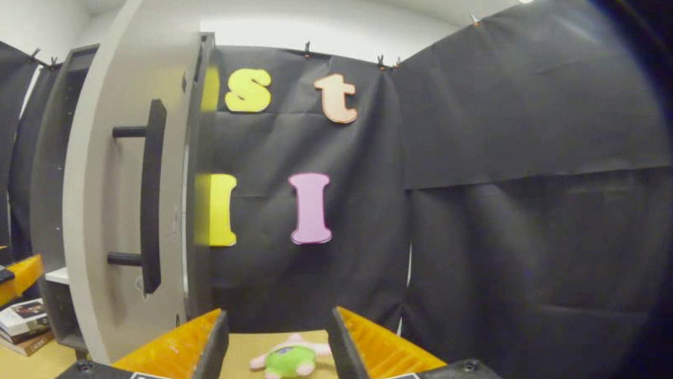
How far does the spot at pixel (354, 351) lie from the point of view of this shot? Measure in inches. 3.7
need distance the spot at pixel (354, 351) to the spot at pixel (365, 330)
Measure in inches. 0.9
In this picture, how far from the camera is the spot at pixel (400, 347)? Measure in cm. 9.1
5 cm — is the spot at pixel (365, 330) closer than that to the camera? no
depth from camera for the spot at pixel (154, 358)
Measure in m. 0.062
